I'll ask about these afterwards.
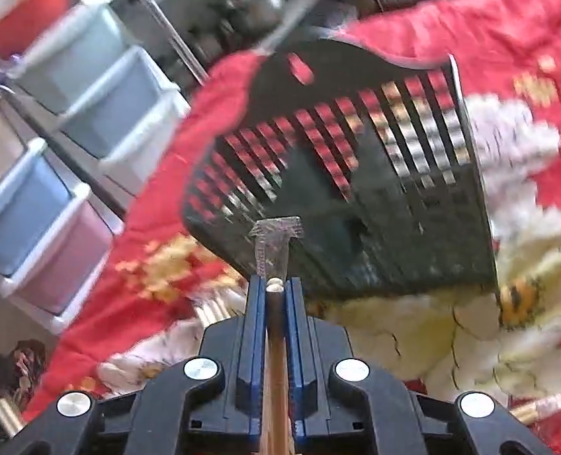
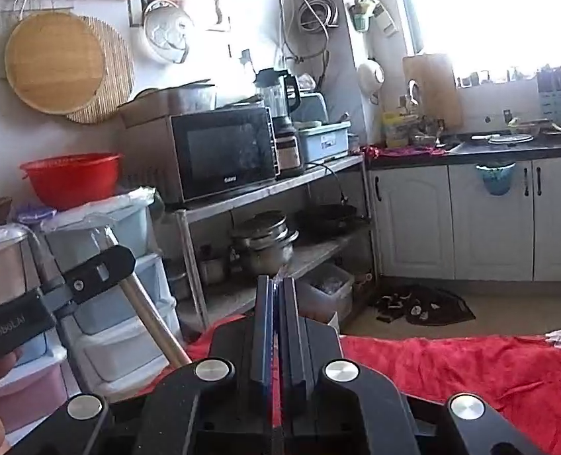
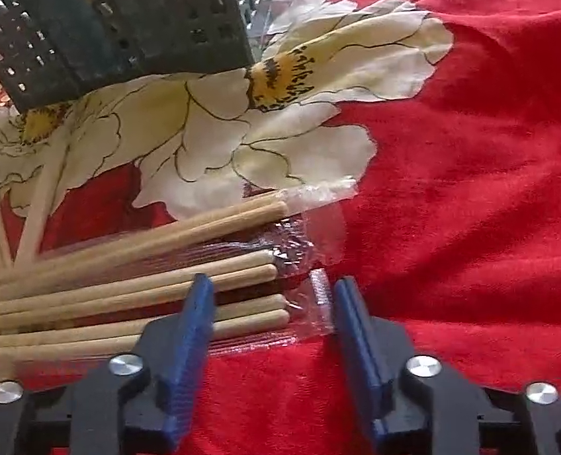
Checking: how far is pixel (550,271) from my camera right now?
0.100 m
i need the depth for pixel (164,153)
0.168 m
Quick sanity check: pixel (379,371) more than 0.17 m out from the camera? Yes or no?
no
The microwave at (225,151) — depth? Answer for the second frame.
1.267 m
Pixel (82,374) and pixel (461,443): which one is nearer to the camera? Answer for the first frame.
pixel (461,443)
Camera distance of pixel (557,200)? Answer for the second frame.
1.504 m
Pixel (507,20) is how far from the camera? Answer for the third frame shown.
0.145 m
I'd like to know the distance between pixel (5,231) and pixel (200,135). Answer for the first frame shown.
0.548 m
